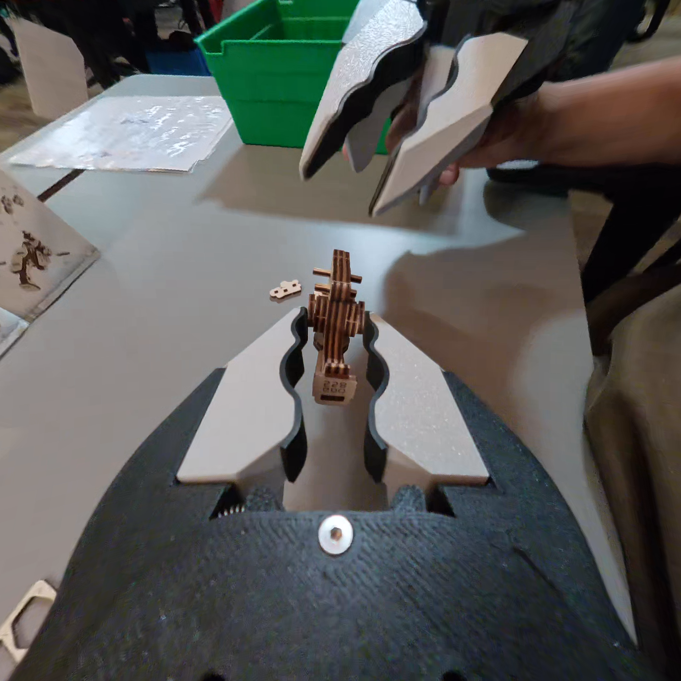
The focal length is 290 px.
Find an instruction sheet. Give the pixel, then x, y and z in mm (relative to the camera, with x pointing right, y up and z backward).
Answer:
[29, 254], at (-265, 73, -243)

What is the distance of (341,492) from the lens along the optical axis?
165 millimetres

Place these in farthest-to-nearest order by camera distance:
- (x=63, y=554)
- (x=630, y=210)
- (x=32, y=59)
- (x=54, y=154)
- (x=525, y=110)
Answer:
1. (x=32, y=59)
2. (x=54, y=154)
3. (x=630, y=210)
4. (x=525, y=110)
5. (x=63, y=554)

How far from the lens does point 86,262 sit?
10.90 inches

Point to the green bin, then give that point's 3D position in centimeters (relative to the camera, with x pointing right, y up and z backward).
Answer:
[280,73], at (-6.4, 28.2, -30.2)

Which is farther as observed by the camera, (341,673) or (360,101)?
(360,101)

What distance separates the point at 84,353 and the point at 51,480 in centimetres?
9.4

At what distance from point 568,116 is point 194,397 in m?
0.308

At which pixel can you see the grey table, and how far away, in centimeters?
(166, 258), 28.0 centimeters

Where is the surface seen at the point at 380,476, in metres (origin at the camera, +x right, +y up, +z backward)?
(0.011, -0.037, -0.077)

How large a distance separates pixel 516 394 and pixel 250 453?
182mm

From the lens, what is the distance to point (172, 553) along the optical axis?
0.048 m

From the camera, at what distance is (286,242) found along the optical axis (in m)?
0.280

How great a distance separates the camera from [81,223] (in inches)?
12.56

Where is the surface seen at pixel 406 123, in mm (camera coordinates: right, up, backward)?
(41, 135, -177)

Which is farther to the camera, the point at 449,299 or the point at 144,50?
the point at 144,50

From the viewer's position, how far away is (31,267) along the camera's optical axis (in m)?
0.245

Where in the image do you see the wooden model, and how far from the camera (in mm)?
(336, 324), 137 mm

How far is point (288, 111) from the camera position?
334 millimetres

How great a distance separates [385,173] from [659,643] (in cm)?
22.7

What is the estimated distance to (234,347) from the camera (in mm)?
222
